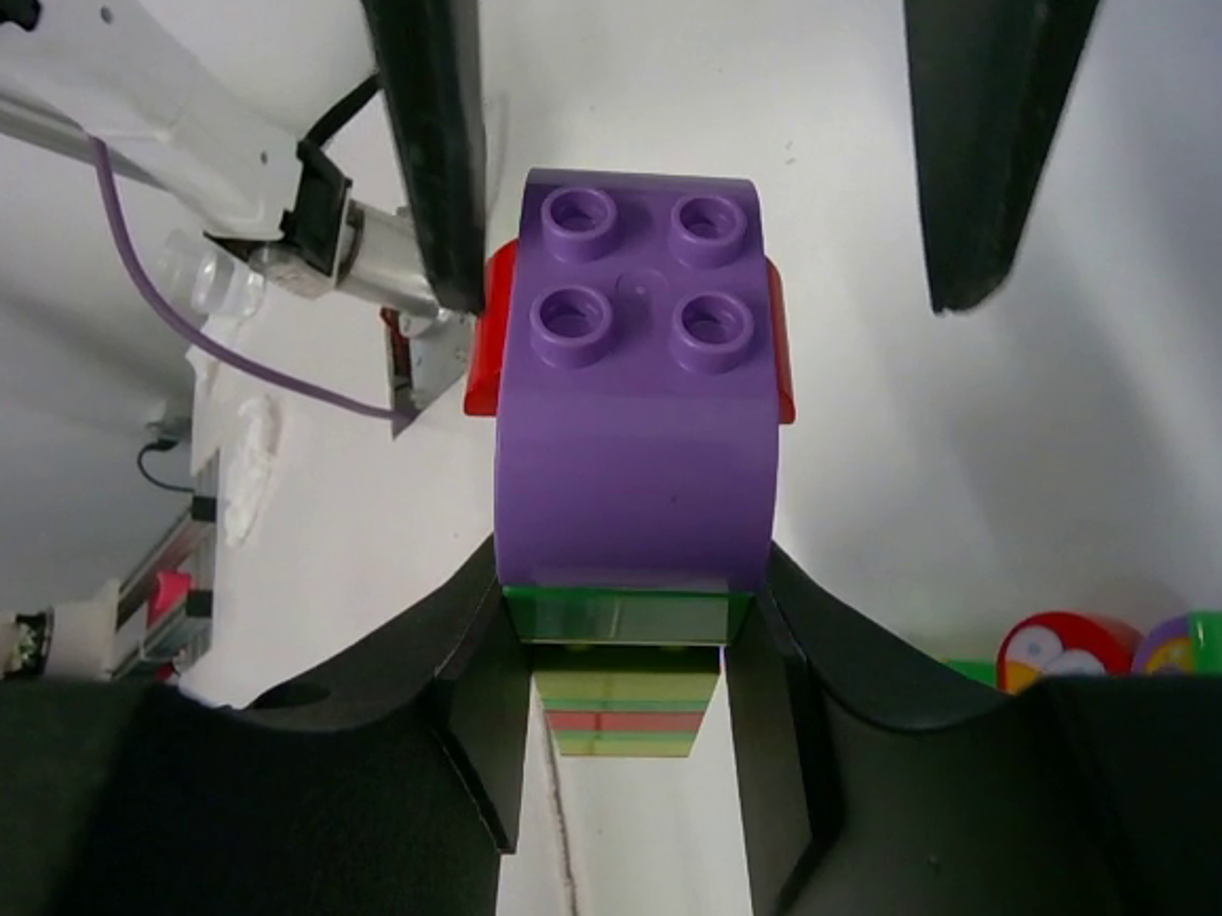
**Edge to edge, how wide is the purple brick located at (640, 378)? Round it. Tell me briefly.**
About 0.03 meters.

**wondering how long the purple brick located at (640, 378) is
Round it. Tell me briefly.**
Looks like 0.05 meters.

